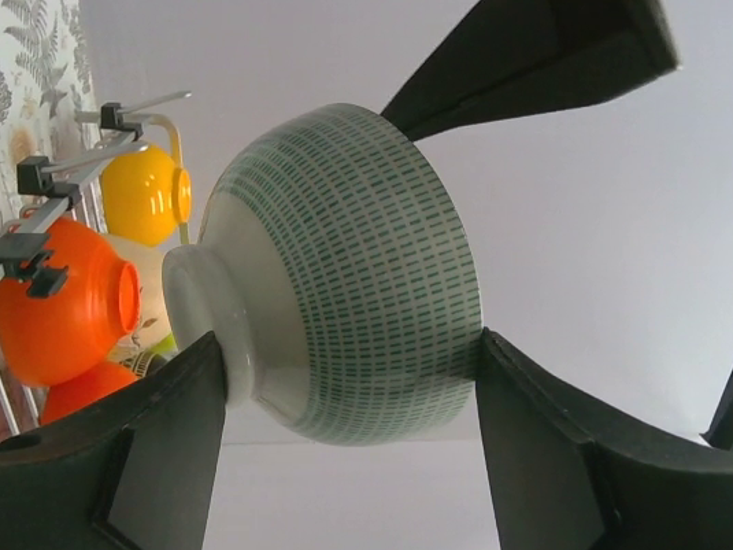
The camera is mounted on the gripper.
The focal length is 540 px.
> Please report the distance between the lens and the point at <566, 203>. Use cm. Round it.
72 centimeters
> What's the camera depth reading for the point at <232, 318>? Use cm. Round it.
14 centimeters
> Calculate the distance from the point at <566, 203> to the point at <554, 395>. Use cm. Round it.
68 centimeters
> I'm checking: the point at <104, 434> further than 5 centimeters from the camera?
Yes
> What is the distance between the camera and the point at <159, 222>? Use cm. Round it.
49 centimeters
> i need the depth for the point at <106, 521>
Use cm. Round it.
7 centimeters
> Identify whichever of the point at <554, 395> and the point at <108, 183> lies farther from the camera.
The point at <108, 183>
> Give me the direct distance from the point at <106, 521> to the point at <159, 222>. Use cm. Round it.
46 centimeters
